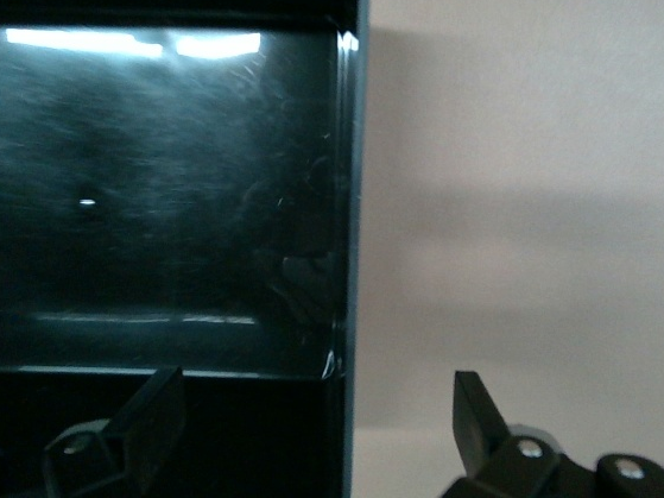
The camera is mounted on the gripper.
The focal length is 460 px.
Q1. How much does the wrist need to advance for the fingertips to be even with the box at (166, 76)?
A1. Around 4.5 inches

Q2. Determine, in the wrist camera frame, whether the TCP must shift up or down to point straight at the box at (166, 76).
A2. Up

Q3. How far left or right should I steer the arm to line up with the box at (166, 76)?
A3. Left: 3.7 inches

